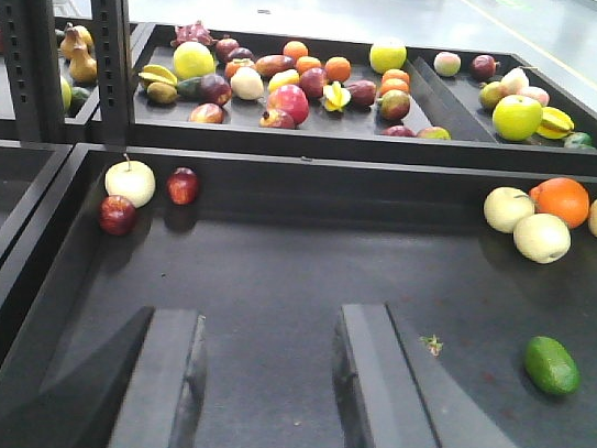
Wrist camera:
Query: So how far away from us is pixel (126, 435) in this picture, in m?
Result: 0.078 m
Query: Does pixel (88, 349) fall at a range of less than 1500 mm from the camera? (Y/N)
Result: Y
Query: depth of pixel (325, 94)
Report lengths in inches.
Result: 51.8 in
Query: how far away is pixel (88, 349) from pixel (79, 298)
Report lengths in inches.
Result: 3.8 in
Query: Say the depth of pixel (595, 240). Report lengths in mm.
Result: 992 mm
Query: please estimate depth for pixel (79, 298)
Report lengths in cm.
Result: 71.3 cm
